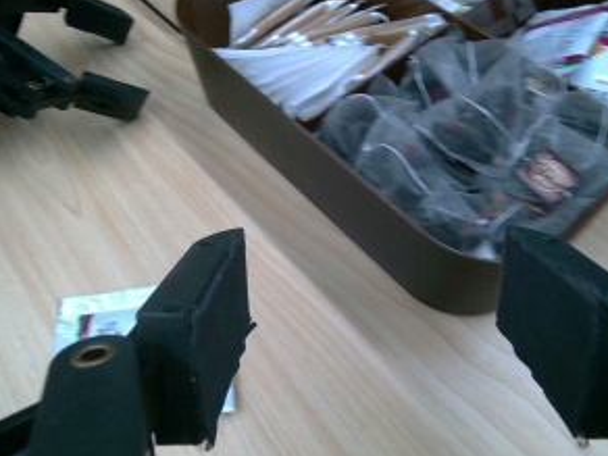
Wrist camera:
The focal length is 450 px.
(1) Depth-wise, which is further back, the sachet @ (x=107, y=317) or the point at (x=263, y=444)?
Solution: the sachet @ (x=107, y=317)
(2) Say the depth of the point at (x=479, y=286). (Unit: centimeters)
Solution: 18.8 cm
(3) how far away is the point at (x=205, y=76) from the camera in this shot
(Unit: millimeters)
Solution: 273 mm
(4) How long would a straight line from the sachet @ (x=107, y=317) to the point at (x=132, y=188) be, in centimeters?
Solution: 8.0 cm
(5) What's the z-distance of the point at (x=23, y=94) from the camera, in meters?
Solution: 0.249 m
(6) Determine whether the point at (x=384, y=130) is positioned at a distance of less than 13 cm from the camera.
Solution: no
